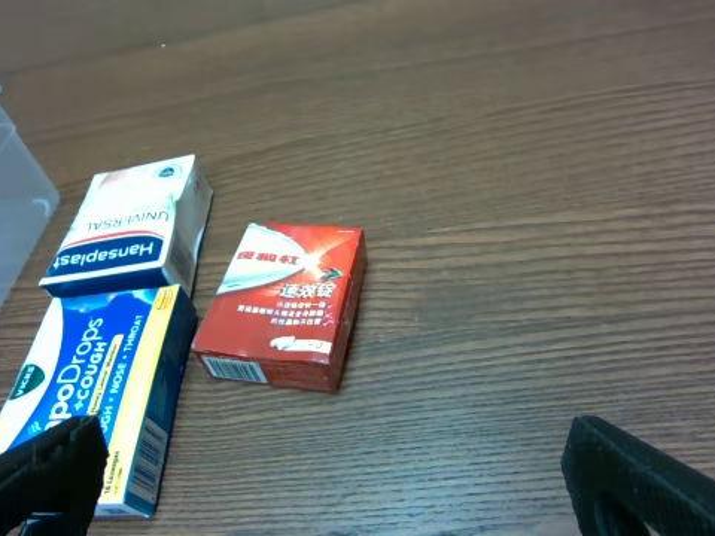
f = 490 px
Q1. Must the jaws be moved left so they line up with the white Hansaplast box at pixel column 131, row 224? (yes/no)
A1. Yes.

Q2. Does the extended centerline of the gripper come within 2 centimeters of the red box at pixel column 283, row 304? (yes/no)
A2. No.

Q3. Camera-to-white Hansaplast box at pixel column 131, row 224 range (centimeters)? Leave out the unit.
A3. 29.2

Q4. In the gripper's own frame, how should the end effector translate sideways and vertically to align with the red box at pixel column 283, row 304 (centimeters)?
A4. 2.3 to the left, 4.8 down

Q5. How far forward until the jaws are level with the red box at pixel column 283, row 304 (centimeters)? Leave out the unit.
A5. 14.2

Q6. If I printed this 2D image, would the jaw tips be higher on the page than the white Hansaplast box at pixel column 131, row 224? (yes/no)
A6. No.

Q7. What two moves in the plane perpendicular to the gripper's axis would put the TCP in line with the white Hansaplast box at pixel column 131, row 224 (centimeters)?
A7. 12.0 to the left, 2.7 down

